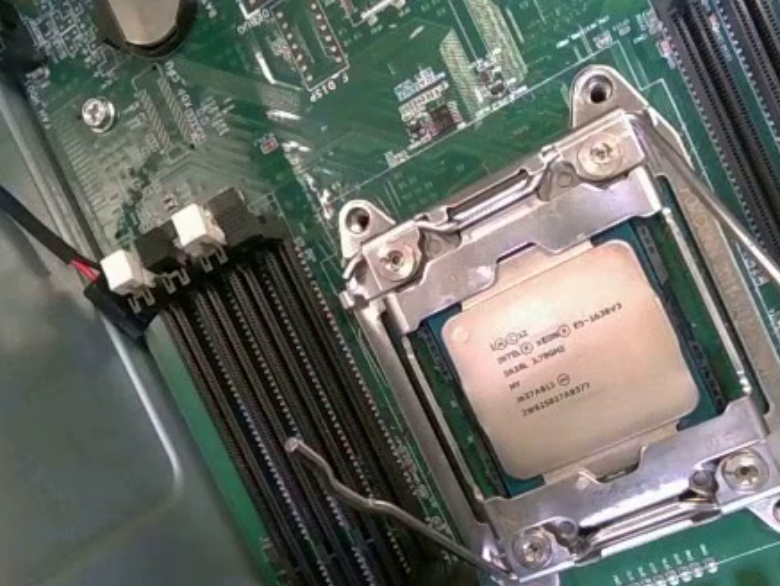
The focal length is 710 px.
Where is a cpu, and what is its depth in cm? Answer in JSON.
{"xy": [579, 358], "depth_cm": 14.3}
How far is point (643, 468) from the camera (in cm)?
14.4
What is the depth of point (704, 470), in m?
0.142
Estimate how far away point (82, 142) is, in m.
0.171
